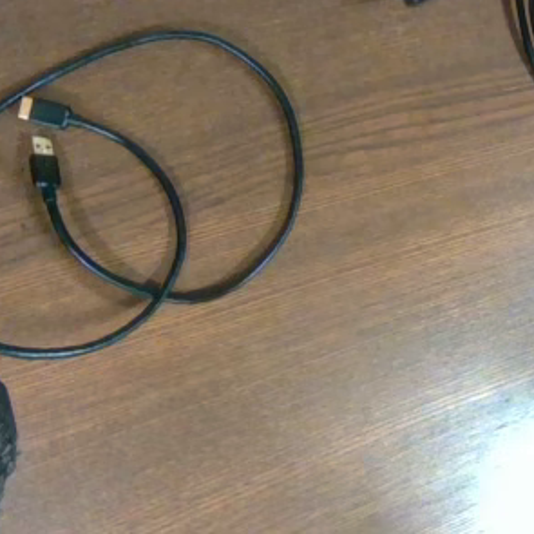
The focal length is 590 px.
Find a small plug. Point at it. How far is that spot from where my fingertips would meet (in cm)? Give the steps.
Where the fingertips would meet: at (301, 417), depth ≈ 9.5 cm
Small plug: at (42, 111), depth ≈ 34.2 cm
Forward = object depth - fingertip depth = 34.2 - 9.5 = 24.7 cm
Right of the fingertips ≈ -15.4 cm
Down from the fingertips ≈ -9.1 cm
Distance = √(forward² + right² + down²) = √(24.7² + (-15.4)² + (-9.1)²) = 30.5 cm
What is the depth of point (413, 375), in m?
0.374
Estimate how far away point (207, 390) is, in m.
0.347
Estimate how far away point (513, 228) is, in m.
0.405
